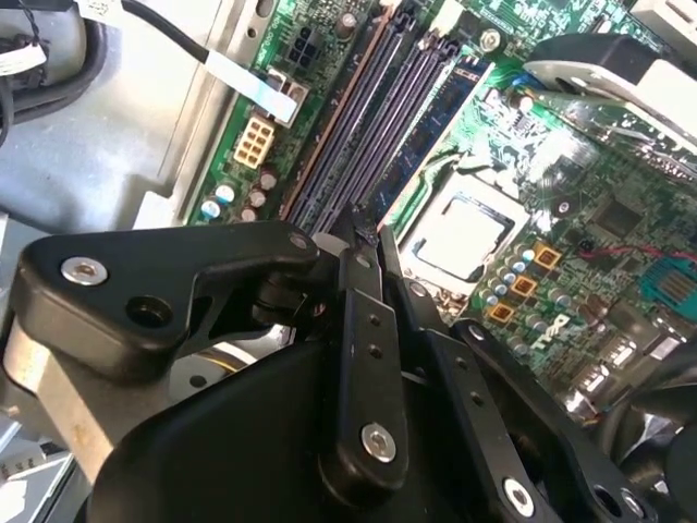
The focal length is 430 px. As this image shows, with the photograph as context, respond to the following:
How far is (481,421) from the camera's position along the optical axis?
0.077 m

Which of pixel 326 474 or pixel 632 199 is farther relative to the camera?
pixel 632 199

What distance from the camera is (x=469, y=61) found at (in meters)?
0.157

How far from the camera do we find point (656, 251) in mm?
223

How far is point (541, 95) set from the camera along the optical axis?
0.528 feet

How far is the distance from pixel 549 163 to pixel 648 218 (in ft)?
0.213

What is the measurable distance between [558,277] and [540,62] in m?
0.122

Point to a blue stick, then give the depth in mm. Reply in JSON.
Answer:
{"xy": [436, 124], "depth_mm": 157}

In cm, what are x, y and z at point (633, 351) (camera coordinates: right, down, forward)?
(16.1, 5.1, 24.0)

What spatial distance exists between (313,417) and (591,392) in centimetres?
24.3

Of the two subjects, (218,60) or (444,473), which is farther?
(218,60)

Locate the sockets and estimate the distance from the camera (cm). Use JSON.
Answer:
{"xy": [383, 123], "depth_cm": 17.6}

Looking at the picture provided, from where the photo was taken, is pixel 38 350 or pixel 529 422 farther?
pixel 529 422

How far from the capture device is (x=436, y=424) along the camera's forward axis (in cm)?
8.2

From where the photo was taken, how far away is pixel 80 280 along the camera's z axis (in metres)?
0.067

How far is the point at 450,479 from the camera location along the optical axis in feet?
0.235

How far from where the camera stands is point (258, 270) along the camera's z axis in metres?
0.098

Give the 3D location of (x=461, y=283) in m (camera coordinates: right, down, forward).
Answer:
(0.058, 0.012, 0.218)
